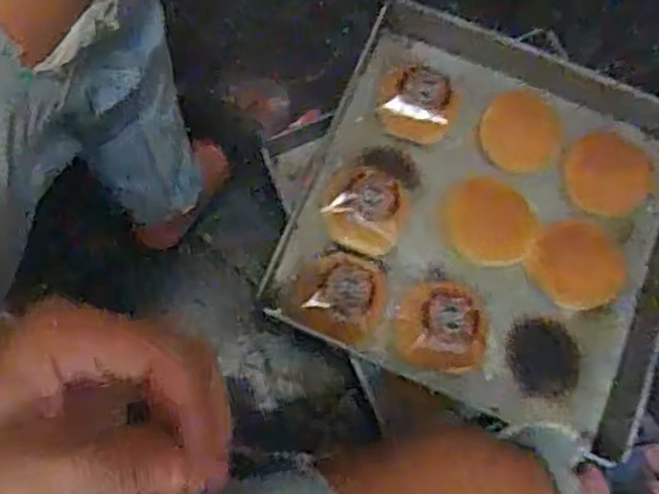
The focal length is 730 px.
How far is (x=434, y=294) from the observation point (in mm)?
829

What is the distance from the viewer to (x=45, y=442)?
0.816 feet

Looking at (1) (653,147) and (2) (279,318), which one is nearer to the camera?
(2) (279,318)

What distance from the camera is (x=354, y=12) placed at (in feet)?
2.836

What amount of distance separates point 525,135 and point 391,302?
27.1 centimetres

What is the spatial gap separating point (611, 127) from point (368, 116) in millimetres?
297

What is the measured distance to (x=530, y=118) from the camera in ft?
2.956

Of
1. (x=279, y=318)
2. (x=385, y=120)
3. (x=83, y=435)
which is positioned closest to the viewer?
(x=83, y=435)

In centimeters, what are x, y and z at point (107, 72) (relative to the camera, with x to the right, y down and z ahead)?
(-16.2, -12.8, 50.8)

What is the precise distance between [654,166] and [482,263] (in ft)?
0.797

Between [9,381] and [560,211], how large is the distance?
2.473 ft

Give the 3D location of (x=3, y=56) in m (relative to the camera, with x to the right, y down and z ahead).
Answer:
(-0.205, -0.119, 0.431)

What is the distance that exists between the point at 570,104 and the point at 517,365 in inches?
12.61

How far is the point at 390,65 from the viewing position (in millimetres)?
883

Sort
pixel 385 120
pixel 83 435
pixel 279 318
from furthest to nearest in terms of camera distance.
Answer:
pixel 385 120 → pixel 279 318 → pixel 83 435

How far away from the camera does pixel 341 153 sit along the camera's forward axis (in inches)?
34.93

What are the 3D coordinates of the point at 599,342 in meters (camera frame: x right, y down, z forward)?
(0.294, 0.101, 0.849)

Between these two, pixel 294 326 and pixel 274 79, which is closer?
pixel 294 326

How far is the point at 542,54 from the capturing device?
89.5cm

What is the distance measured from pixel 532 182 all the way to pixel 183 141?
43.1 centimetres

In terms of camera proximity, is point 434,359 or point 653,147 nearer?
point 434,359

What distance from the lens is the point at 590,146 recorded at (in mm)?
910

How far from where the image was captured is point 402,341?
31.67 inches
